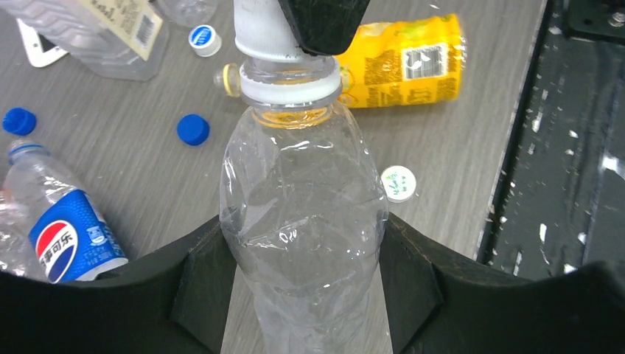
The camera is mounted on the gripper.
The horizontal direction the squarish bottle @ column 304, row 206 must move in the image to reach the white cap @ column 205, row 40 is left.
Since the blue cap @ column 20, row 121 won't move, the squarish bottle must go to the left in the image to meet it.
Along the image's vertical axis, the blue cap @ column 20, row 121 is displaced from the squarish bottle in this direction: up.
